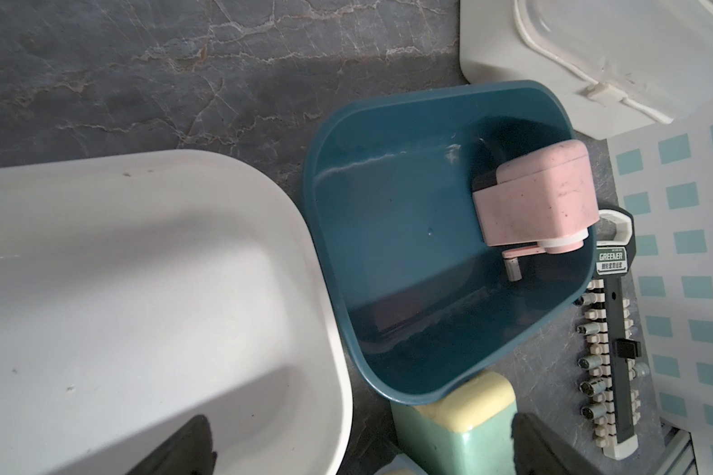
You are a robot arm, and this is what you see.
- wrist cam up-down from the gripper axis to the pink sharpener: up by 0.8 inches
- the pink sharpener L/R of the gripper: right
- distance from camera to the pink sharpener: 9.0 inches
